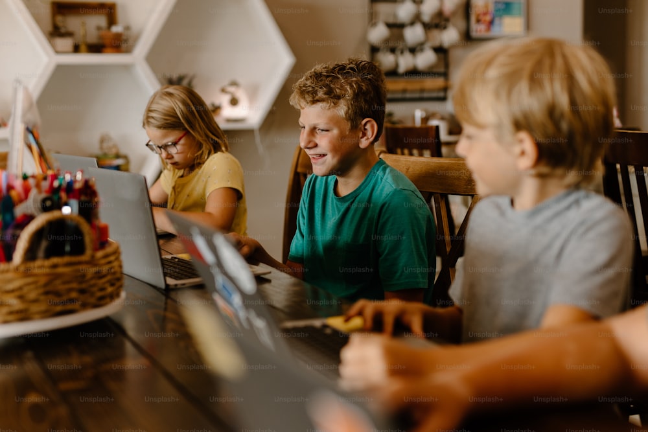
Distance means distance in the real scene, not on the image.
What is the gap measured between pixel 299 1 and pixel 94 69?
113 cm

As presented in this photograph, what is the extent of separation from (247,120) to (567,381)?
2900 millimetres

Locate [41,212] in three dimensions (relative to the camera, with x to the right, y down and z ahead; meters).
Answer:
(-0.39, 0.00, 0.91)

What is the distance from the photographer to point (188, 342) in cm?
87

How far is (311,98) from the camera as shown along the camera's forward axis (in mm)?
1566

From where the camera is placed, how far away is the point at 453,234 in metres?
1.63

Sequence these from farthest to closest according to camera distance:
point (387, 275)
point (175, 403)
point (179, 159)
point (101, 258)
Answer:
point (179, 159) → point (387, 275) → point (101, 258) → point (175, 403)

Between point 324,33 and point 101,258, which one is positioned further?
point 324,33

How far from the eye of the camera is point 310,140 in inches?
61.6

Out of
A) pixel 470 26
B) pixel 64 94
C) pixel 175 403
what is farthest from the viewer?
pixel 470 26

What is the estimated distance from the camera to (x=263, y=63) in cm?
349

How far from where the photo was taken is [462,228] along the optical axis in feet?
4.79

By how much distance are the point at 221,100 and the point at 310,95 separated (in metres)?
1.94

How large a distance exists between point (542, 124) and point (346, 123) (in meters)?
0.79

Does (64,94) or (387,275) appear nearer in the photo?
(387,275)

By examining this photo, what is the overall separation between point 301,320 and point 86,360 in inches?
11.0

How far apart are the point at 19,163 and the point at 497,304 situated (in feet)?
3.06

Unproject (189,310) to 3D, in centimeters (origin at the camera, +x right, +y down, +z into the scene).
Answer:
(-21, 15, 103)

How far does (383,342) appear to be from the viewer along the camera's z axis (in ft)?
1.78

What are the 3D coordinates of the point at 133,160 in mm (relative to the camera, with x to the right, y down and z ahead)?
(-943, -276, 3295)

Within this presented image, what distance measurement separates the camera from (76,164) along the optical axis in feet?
4.73

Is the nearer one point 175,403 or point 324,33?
point 175,403

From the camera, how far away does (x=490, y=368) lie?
0.55 m
